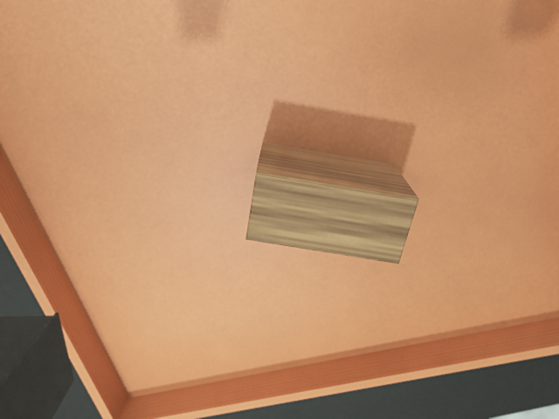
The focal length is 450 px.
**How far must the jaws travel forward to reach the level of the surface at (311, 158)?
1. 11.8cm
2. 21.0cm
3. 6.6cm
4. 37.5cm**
1. 11.8cm

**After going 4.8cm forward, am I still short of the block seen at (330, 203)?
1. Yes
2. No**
1. Yes

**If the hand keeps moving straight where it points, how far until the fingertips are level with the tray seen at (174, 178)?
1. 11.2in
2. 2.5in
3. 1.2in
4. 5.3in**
4. 5.3in

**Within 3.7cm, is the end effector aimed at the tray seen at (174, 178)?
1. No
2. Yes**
1. No

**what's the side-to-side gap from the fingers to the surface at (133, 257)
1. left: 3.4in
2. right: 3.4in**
1. left: 3.4in

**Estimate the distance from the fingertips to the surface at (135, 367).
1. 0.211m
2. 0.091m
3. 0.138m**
1. 0.211m

